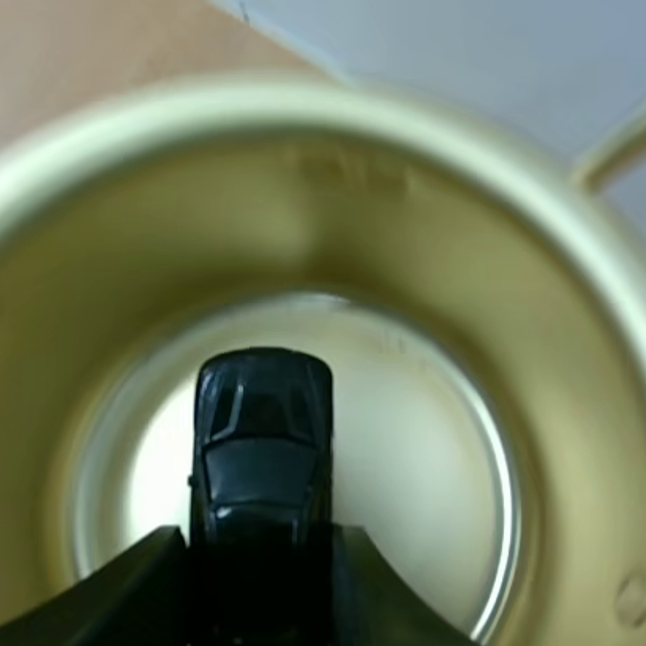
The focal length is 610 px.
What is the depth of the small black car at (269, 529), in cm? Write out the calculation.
Real size ≈ 2.5 cm
Edges: (190, 529), (330, 529)
Size in pixels = 330 − 190 = 140 px
Depth = focal length × real size ÷ size in pixels = 610 × 2.5 ÷ 140 = 10.9 cm
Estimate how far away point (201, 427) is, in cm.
11.2
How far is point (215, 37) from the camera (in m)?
0.21
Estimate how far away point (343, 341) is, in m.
0.17
